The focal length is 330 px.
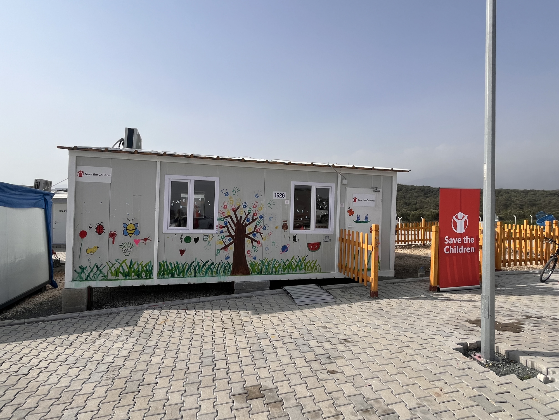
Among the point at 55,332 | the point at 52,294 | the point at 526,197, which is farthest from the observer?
the point at 526,197

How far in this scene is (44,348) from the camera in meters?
4.59

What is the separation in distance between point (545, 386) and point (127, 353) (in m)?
4.84

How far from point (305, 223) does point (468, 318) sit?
3812 millimetres

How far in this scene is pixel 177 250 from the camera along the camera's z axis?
716cm

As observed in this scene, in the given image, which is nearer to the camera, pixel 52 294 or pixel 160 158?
pixel 160 158

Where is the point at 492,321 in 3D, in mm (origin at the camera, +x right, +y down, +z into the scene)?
(2608, 1361, 4023)

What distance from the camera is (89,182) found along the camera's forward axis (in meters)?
6.73

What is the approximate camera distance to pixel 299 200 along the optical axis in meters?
7.88

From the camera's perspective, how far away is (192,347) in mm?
4492

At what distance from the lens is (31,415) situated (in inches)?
119

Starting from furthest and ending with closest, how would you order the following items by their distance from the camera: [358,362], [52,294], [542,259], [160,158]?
[542,259] → [52,294] → [160,158] → [358,362]

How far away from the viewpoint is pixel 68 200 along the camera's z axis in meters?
6.60

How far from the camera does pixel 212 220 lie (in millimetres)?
7359

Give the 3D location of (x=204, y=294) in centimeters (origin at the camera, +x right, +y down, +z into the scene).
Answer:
(-175, 198, 766)

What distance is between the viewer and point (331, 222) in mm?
8055

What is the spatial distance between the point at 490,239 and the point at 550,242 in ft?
26.4

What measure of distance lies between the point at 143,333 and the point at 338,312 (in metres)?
3.24

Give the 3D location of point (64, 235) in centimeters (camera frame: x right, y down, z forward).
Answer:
(-1135, 132, 1734)

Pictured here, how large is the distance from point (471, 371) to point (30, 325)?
22.2 feet

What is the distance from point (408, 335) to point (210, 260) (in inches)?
170

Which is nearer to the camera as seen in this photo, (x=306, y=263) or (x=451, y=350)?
(x=451, y=350)

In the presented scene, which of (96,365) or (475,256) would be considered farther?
(475,256)
